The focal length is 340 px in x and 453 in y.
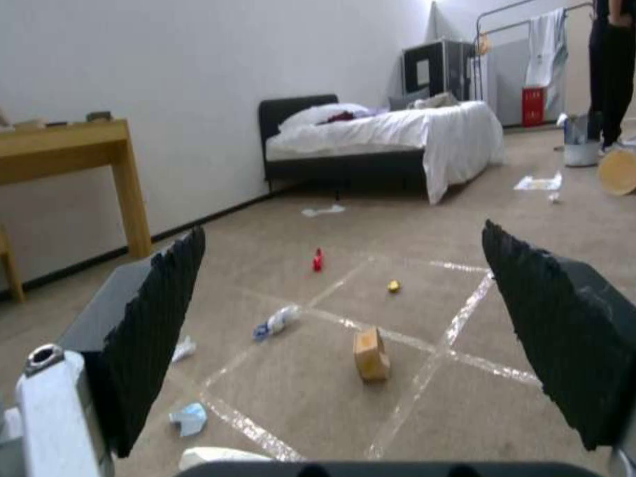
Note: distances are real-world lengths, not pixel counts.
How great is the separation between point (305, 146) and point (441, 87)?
331.0 cm

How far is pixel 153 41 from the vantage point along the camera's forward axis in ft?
9.508

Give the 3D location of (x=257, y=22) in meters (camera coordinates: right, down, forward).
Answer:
(-0.657, -1.773, 3.714)

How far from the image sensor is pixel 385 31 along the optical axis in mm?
5641

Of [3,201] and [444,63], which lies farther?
[444,63]

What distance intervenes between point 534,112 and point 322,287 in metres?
5.911

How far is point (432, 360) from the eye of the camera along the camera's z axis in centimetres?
105.8

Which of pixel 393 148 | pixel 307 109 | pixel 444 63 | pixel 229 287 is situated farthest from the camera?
pixel 444 63

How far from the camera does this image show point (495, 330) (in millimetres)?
1140

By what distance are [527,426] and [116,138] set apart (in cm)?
255.5

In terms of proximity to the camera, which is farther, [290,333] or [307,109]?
[307,109]

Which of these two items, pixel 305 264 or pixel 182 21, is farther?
pixel 182 21

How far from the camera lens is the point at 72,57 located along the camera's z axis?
247.3 centimetres

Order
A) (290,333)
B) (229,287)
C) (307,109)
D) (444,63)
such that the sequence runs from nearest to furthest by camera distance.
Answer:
(290,333), (229,287), (307,109), (444,63)

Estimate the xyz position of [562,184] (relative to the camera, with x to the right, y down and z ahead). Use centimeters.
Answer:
(181.7, -30.3, 252.1)

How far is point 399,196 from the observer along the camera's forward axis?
3.006 m

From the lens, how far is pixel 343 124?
123.93 inches

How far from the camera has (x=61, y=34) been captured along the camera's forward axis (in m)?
2.423

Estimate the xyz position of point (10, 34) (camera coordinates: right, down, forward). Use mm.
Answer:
(-2006, -999, 2229)

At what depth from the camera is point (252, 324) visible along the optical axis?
1.444 meters

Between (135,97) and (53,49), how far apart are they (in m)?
0.557

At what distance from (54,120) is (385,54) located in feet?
15.500

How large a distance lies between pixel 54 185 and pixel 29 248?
363 millimetres
